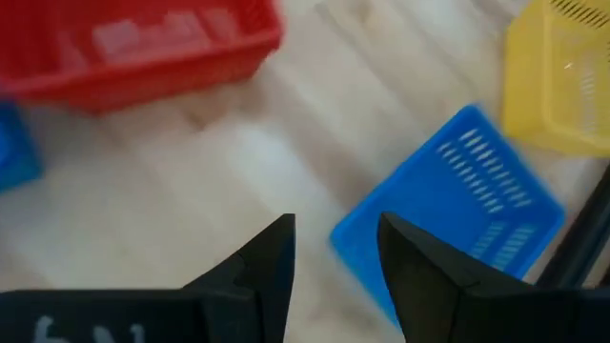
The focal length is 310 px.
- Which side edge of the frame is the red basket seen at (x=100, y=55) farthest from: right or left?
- Right.
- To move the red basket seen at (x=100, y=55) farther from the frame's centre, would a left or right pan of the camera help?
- Right.
